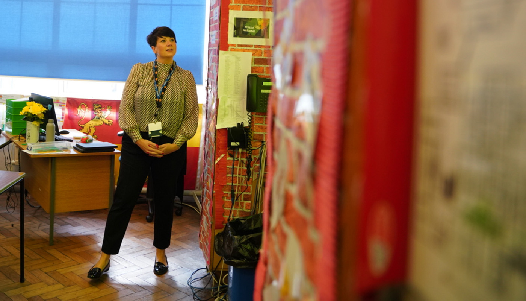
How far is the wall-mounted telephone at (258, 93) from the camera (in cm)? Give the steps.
Opposite edges: (256, 74), (254, 112)
Actual size across the line of sight ≈ 22.7 cm
Size in pixels = √((256 - 254)² + (112 - 74)²) = 38 px
Focal length ≈ 470 px
Depth = focal length × actual size / size in pixels = 470 × 22.7 / 38 = 280.8 cm
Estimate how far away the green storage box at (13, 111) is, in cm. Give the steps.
Opposite edges: (5, 107), (22, 109)
Actual size across the line of sight ≈ 15.1 cm
Size in pixels = √((22 - 5)² + (109 - 107)²) = 17 px
Depth = focal length × actual size / size in pixels = 470 × 15.1 / 17 = 417.5 cm
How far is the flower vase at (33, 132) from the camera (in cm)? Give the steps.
Opposite edges: (33, 121), (32, 142)
Actual size across the line of sight ≈ 17.9 cm
Size in pixels = √((33 - 32)² + (142 - 121)²) = 21 px
Depth = focal length × actual size / size in pixels = 470 × 17.9 / 21 = 400.6 cm
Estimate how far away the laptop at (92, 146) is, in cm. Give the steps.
Opposite edges: (73, 147), (117, 146)
Actual size across the line of sight ≈ 34.5 cm
Size in pixels = √((117 - 73)² + (147 - 146)²) = 44 px
Depth = focal length × actual size / size in pixels = 470 × 34.5 / 44 = 368.5 cm
